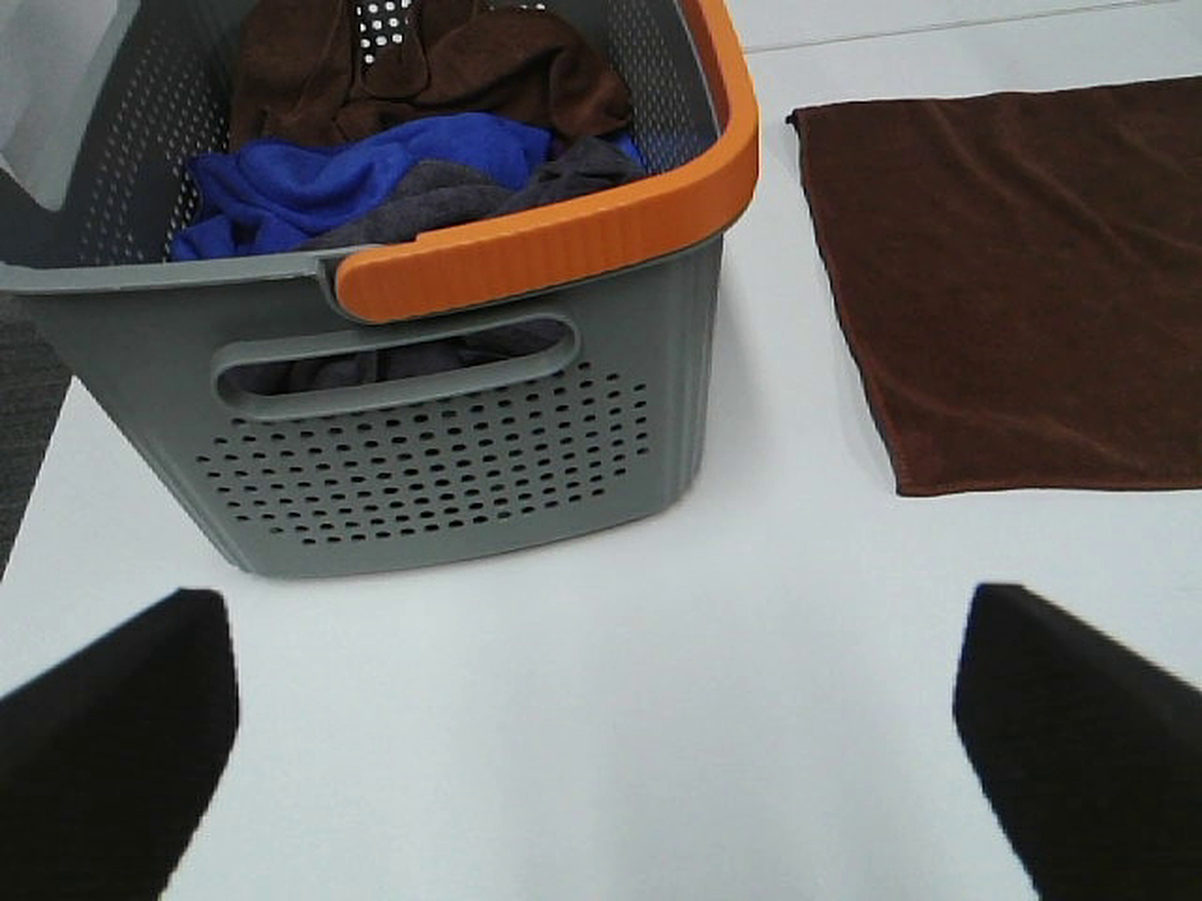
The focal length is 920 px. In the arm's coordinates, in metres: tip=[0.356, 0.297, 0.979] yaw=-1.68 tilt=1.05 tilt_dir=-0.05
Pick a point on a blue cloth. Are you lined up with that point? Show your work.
Blue cloth: pixel (273, 196)
Where the gripper would land, going straight down: below the picture
Error right in the picture ≈ -0.175 m
Error up in the picture ≈ 0.324 m
Picture right, in the arm's axes = (cos(yaw), sin(yaw)) = (cos(-1.68), sin(-1.68)) = (-0.109, -0.994)
Picture up, in the arm's axes = (-sin(yaw), cos(yaw)) = (0.994, -0.109)
Move = error right · picture right + error up · picture up = -0.175 · (-0.109, -0.994) + 0.324 · (0.994, -0.109) = (0.341, 0.139) m
Goal = tip + move = (0.356, 0.297) + (0.341, 0.139) = (0.697, 0.436) m
Distance to move = √(0.341² + 0.139²) = 0.368 m
Lined up (within 0.02 m)? 0.368 ≥ 0.02, so no
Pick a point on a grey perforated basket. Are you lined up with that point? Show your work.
Grey perforated basket: pixel (570, 440)
Where the gripper would land, going straight down: below the picture
Error right in the picture ≈ -0.024 m
Error up in the picture ≈ 0.170 m
Picture right, in the arm's axes = (cos(yaw), sin(yaw)) = (cos(-1.68), sin(-1.68)) = (-0.109, -0.994)
Picture up, in the arm's axes = (-sin(yaw), cos(yaw)) = (0.994, -0.109)
Move = error right · picture right + error up · picture up = -0.024 · (-0.109, -0.994) + 0.170 · (0.994, -0.109) = (0.172, 0.005) m
Goal = tip + move = (0.356, 0.297) + (0.172, 0.005) = (0.528, 0.302) m
Distance to move = √(0.172² + 0.005²) = 0.172 m
Lined up (within 0.02 m)? 0.172 ≥ 0.02, so no
